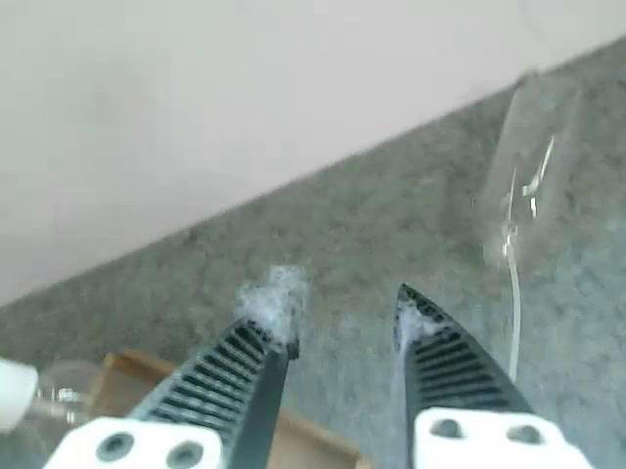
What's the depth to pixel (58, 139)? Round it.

About 24 centimetres

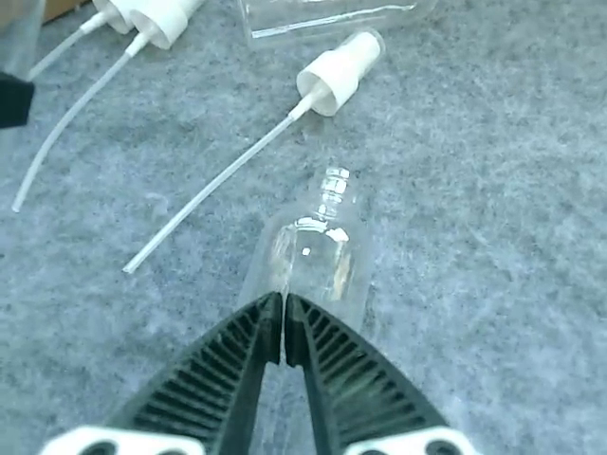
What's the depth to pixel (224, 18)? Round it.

About 21 centimetres

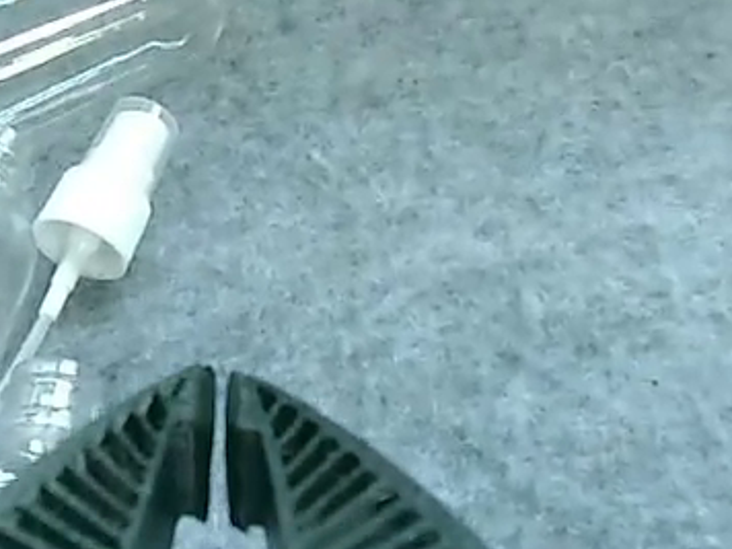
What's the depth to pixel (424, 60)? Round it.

About 25 centimetres

